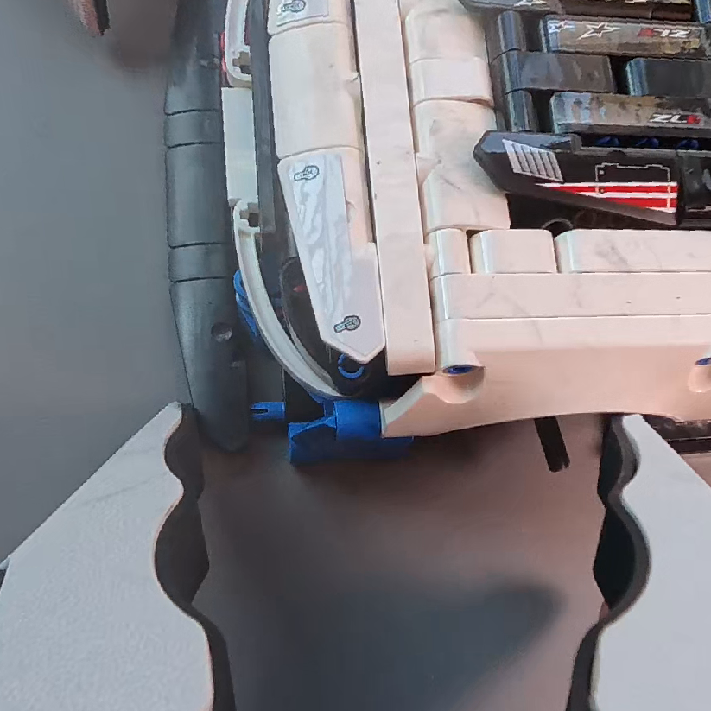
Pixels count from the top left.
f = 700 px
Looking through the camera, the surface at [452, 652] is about 14 cm away.
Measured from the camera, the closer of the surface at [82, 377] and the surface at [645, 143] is the surface at [645, 143].
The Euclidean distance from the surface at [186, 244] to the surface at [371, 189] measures 5 cm.
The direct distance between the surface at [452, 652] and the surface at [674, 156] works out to 11 cm.
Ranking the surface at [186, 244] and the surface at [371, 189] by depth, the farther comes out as the surface at [186, 244].
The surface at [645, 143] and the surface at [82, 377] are 12 cm apart.
